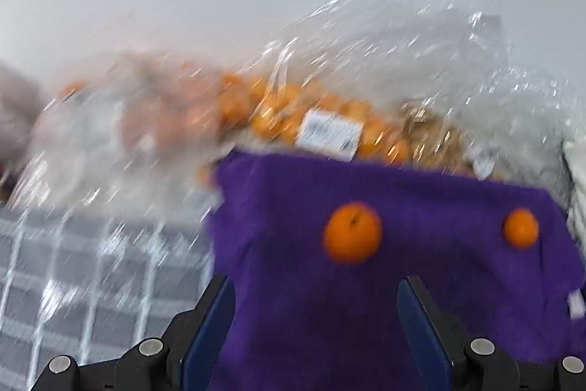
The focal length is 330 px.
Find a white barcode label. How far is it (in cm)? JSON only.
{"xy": [328, 133], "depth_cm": 31.8}
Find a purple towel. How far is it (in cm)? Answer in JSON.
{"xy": [317, 366], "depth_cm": 18.1}
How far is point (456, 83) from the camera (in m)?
0.348
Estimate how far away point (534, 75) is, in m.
0.328
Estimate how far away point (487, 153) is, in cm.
33.8
